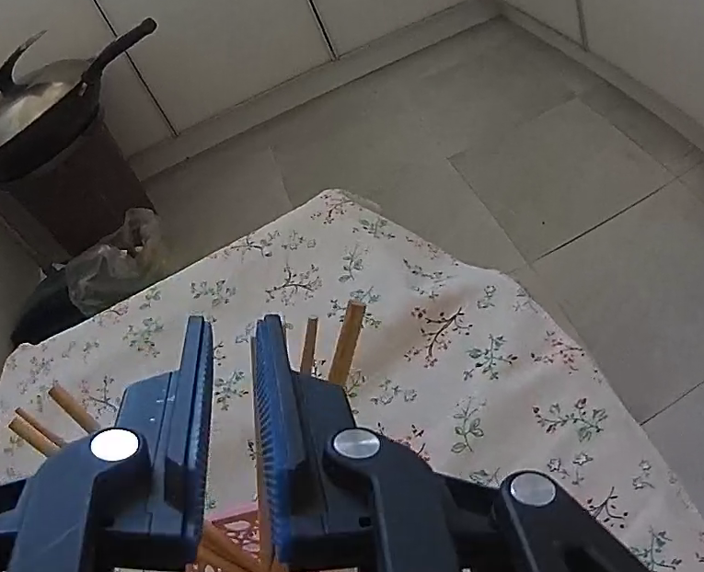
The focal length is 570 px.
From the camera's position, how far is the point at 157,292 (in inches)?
22.78

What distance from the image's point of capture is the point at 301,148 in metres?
1.192

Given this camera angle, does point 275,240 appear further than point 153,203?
No

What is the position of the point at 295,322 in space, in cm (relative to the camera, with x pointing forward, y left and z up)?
(50.4, 4.9, -3.2)

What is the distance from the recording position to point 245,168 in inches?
47.42

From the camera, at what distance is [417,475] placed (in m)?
0.079

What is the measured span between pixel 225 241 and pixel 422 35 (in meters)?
0.680

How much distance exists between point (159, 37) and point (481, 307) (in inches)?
36.95

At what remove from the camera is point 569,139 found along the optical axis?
93.9 centimetres

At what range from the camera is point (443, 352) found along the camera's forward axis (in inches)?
17.67

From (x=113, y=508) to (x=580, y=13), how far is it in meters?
1.057

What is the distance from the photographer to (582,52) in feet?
3.232

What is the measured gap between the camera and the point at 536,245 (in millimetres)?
822

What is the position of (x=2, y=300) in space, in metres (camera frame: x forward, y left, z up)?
(0.959, 0.674, -0.048)

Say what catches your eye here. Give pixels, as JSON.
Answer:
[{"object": "wooden chopstick", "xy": [263, 509]}]

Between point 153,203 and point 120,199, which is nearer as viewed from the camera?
point 120,199

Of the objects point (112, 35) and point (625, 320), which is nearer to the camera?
point (625, 320)

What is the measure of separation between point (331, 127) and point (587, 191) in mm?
592
